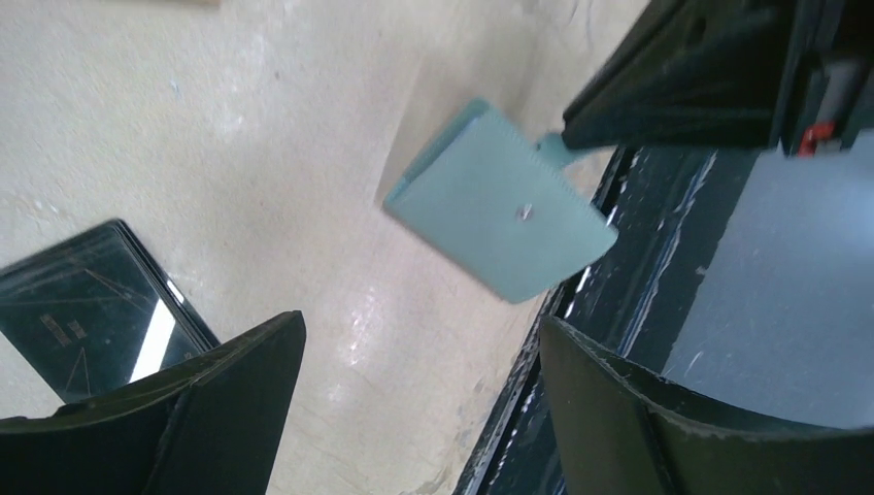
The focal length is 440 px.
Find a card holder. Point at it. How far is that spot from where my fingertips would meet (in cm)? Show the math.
Where the fingertips would meet: at (419, 324), depth: about 14.8 cm
Card holder: at (483, 196), depth: about 22.2 cm
Ahead = object depth - fingertip depth = 22.2 - 14.8 = 7.4 cm
Right of the fingertips: about 2.8 cm
Down from the fingertips: about -5.2 cm
Straight-line distance = sqrt(ahead^2 + right^2 + down^2) = sqrt(7.4^2 + 2.8^2 + (-5.2)^2) = 9.5 cm
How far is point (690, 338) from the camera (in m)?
0.354
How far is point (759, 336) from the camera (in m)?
0.392
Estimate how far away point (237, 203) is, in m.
0.213
